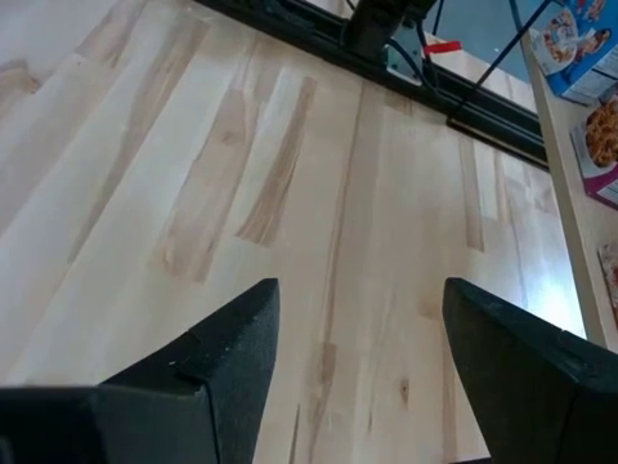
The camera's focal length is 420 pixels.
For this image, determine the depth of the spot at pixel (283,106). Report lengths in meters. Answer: Around 0.445 m
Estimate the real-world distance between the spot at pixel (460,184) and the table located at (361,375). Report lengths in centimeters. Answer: Around 27.1 cm
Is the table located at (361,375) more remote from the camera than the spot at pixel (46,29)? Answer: No
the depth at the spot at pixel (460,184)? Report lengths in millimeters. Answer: Around 483 mm
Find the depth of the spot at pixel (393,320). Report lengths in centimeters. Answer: Around 35.7 cm
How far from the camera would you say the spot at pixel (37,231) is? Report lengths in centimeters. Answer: Around 29.4 cm
